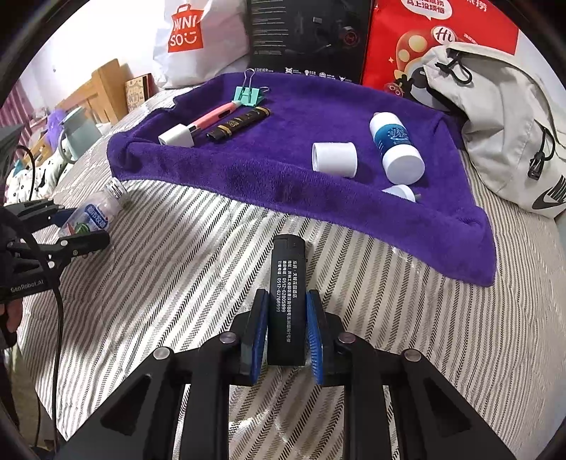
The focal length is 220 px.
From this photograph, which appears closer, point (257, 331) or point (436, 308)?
point (257, 331)

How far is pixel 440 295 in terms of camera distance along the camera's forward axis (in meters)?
0.12

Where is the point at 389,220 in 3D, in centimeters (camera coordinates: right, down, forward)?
(6.5, -1.2, 12.7)

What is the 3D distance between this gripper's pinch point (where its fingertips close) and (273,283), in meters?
0.02

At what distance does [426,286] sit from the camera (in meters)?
0.13

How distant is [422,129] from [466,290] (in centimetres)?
20.3

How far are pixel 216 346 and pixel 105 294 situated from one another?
5.07 inches

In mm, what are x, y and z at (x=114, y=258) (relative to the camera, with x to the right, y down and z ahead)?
(-146, 15, 141)

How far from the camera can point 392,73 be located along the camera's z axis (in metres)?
0.23

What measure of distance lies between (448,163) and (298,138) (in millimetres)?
156

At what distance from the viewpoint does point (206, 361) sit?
6.3 cm

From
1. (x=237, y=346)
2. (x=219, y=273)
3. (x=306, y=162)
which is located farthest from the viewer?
(x=306, y=162)

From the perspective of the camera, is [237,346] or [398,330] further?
[398,330]

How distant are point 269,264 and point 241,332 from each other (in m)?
0.06

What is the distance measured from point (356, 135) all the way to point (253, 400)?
0.814 feet

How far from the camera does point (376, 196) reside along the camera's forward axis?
12.1 cm

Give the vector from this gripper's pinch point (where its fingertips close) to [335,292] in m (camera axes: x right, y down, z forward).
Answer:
(0.028, -0.005, -0.001)

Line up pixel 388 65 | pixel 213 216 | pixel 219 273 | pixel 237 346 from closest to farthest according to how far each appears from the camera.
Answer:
pixel 237 346 < pixel 219 273 < pixel 213 216 < pixel 388 65

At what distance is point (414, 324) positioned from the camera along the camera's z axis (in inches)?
4.49

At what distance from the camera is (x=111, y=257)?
0.14 metres

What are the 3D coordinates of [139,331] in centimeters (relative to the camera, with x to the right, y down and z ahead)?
(-9.9, 6.1, 11.2)

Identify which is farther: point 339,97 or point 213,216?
point 339,97

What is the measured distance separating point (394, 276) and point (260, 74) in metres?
0.32

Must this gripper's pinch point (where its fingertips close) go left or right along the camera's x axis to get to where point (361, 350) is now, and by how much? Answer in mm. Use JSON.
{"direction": "right", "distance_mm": 26}

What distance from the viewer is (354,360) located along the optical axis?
0.07m

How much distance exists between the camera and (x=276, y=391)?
98mm

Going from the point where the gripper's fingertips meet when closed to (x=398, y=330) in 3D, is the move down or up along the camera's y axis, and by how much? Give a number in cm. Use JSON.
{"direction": "down", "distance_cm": 1.9}
